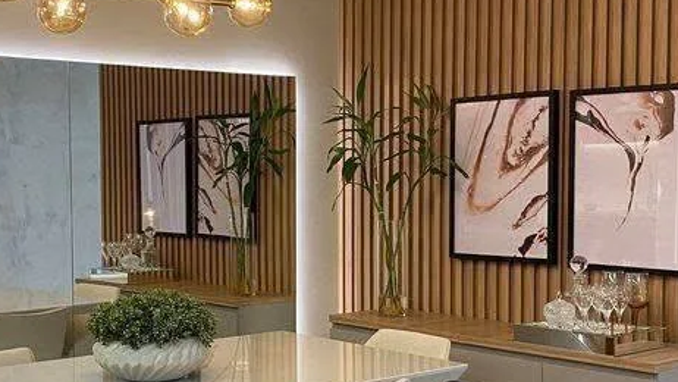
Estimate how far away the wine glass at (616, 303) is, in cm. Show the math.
Edge pixels: (613, 273), (620, 331)
Real size ≈ 21.2 cm
Apparent size = √((620 − 613)² + (331 − 273)²) = 58 px
Focal length ≈ 1130 px
Distance from the camera = focal length × real size ÷ apparent size = 1130 × 21.2 ÷ 58 = 413.0 cm
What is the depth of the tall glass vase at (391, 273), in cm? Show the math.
Edge pixels: (393, 240), (392, 317)
Real size ≈ 34.2 cm
Apparent size = √((393 − 392)² + (317 − 240)²) = 77 px
Distance from the camera = focal length × real size ÷ apparent size = 1130 × 34.2 ÷ 77 = 501.9 cm
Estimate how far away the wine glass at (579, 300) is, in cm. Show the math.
Edge pixels: (579, 271), (577, 330)
Real size ≈ 21.7 cm
Apparent size = √((579 − 577)² + (330 − 271)²) = 59 px
Distance from the camera = focal length × real size ÷ apparent size = 1130 × 21.7 ÷ 59 = 415.6 cm
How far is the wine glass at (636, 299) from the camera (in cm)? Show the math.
Edge pixels: (634, 273), (638, 324)
Real size ≈ 18.7 cm
Apparent size = √((638 − 634)² + (324 − 273)²) = 51 px
Distance from the camera = focal length × real size ÷ apparent size = 1130 × 18.7 ÷ 51 = 414.3 cm
